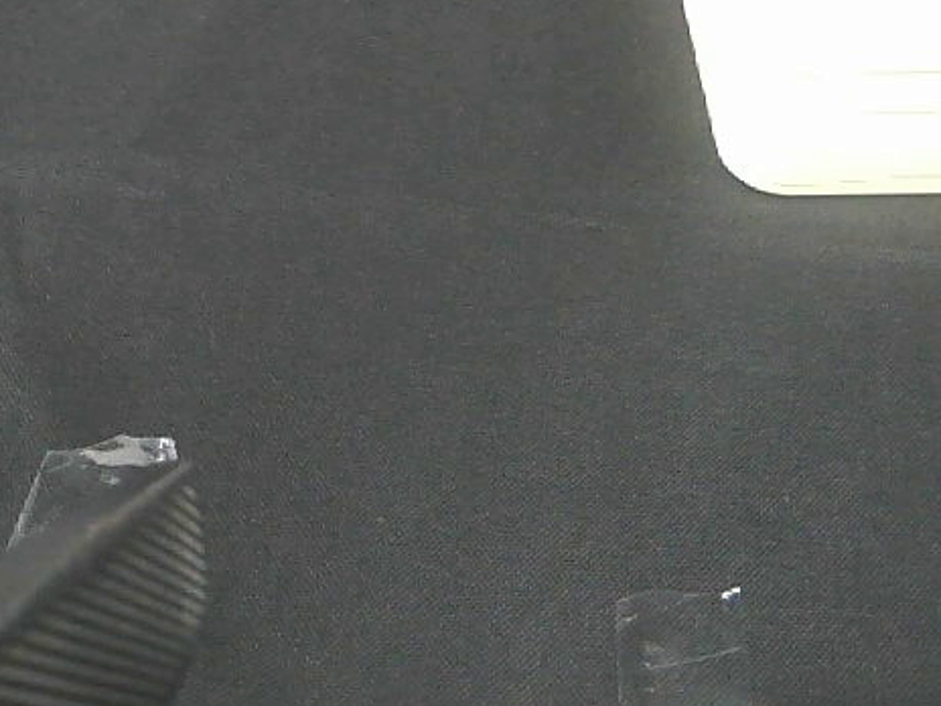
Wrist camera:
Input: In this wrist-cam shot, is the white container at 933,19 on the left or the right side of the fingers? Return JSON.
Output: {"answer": "right"}
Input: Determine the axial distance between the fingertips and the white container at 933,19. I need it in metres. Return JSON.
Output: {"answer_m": 0.264}
